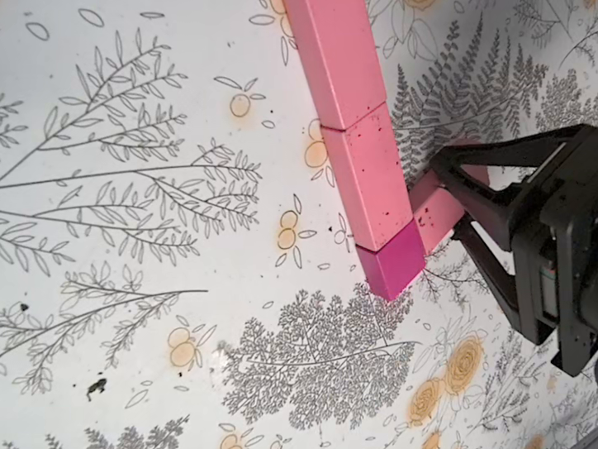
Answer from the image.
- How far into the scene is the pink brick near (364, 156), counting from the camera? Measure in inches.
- I'd say 9.6 inches.
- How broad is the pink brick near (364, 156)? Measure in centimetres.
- Looks like 3.1 centimetres.
